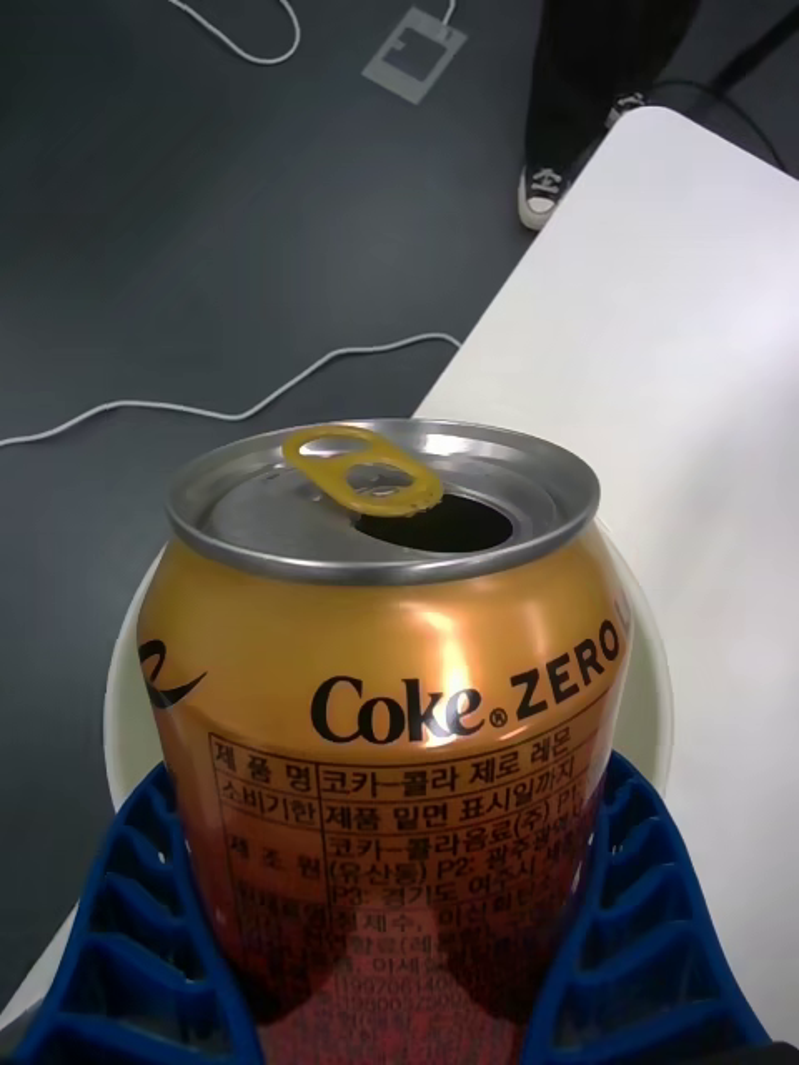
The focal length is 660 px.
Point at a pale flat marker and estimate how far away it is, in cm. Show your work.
Location: (416, 54)
Edges: (388, 36), (442, 76)
Size in the image = √((442 − 388)² + (76 − 36)²) = 67 px
Actual size ≈ 16.2 cm
Distance from the camera = focal length × actual size ÷ size in the image = 660 × 16.2 ÷ 67 = 159.6 cm
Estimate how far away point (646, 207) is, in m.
0.557
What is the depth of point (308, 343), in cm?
136.8
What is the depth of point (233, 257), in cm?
140.2
